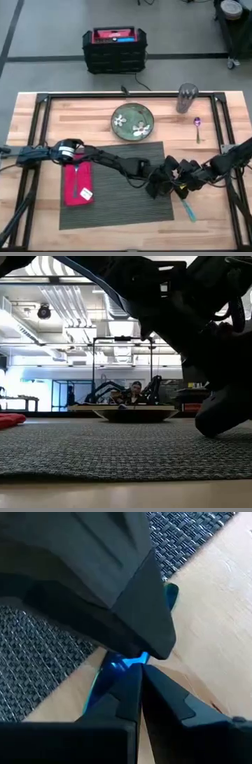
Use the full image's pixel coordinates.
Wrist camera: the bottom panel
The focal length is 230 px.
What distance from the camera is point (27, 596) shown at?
6.1 cm

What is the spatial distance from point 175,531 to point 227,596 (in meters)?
0.042

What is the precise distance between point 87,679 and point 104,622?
0.054m

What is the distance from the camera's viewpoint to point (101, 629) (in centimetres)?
8.0

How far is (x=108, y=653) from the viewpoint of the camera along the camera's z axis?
0.119 metres

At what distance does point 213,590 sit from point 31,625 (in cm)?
10.4

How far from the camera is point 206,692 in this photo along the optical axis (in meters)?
0.100

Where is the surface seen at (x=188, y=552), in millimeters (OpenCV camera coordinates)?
(30, -41, 109)

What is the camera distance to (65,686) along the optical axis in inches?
4.92

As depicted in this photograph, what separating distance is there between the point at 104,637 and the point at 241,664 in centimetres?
6.0

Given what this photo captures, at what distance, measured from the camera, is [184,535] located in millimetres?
111

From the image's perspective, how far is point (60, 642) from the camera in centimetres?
12.9

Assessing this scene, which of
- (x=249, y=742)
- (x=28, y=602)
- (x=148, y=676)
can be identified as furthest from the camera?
(x=148, y=676)

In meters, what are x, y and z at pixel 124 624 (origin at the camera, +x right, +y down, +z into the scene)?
(-0.001, -0.005, 0.078)

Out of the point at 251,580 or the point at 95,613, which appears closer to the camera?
the point at 95,613

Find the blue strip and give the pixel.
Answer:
(121, 662)

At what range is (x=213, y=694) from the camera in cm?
9.9

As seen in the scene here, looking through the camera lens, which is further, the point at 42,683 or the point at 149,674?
the point at 42,683
